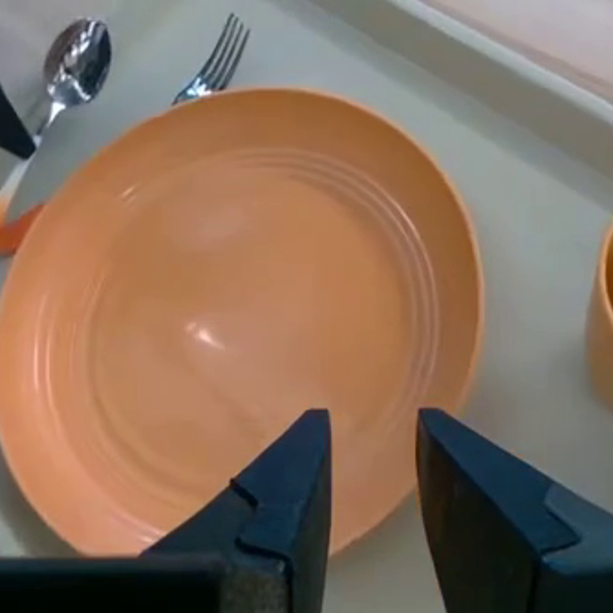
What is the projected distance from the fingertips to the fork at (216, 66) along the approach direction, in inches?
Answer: 12.4 inches.
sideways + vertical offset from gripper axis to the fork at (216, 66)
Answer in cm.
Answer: Left 7.9 centimetres, up 8.1 centimetres.
